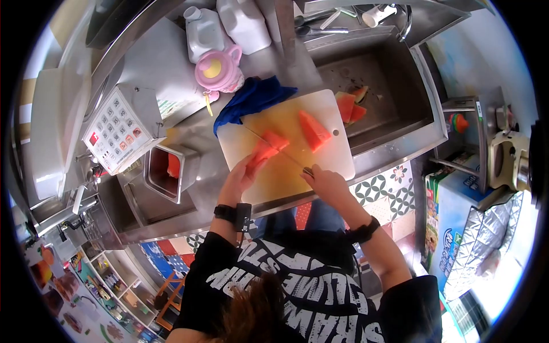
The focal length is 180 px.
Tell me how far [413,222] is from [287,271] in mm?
1932

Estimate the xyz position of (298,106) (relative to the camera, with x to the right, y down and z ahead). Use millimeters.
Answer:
(64, -169, 486)

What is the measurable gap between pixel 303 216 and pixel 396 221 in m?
1.438

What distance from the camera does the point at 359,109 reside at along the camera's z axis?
0.705 m

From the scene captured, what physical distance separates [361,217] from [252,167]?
30.5cm

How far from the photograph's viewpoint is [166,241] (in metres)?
1.937

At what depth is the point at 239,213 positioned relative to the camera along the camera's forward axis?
0.396m

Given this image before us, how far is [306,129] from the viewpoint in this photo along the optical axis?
0.486 metres

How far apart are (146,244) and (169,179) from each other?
2.679 m

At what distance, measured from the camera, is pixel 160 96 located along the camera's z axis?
0.304m

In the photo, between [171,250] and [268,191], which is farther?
[171,250]

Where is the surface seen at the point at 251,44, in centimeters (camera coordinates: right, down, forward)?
(-7.3, -34.0, 40.5)

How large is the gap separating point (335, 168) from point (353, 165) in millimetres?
58

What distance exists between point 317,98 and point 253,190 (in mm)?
363

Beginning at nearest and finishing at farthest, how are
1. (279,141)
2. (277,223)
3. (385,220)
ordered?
(279,141), (277,223), (385,220)

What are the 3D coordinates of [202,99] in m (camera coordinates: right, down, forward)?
(-0.217, -0.191, 0.456)

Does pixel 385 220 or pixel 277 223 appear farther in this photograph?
pixel 385 220

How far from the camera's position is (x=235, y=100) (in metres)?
0.488

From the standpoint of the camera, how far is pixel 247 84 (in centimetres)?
47.9

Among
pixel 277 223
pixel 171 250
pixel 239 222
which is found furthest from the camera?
pixel 171 250

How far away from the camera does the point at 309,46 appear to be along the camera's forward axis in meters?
0.490

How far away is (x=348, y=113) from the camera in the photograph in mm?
721

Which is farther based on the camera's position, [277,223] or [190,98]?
[277,223]
